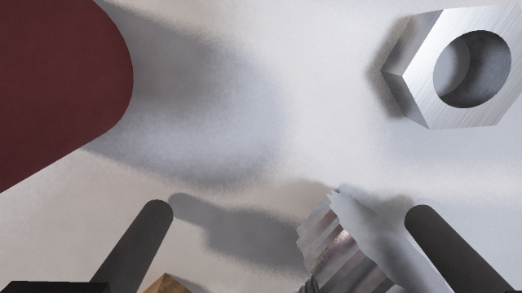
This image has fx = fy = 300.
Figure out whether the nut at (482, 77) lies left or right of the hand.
right
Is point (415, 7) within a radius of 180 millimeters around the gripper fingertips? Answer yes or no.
yes
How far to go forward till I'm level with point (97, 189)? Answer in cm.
about 0.9 centimeters
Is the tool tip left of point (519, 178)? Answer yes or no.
yes
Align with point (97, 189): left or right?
left
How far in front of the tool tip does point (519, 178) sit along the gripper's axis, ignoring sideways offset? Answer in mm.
about 9 millimeters
